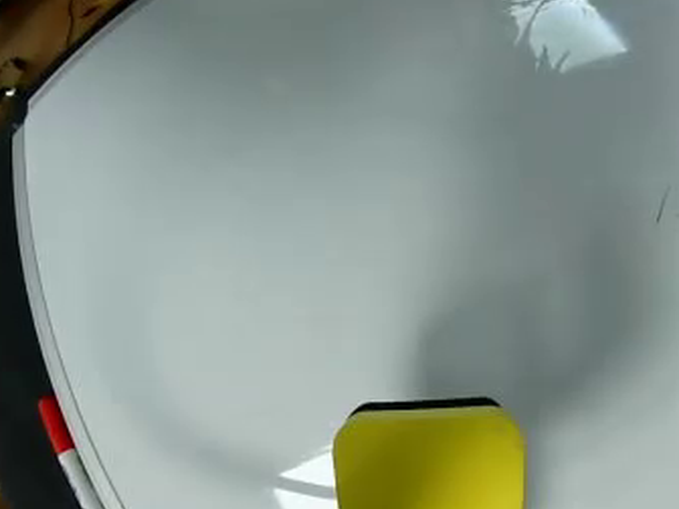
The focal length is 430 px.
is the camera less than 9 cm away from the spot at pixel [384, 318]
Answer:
No
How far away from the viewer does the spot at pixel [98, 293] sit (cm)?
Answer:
22.1
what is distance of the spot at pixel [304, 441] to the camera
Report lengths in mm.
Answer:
178
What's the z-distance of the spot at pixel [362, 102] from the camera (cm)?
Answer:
20.2
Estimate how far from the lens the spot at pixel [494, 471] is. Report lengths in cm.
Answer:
8.3
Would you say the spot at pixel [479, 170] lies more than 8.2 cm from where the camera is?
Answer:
Yes
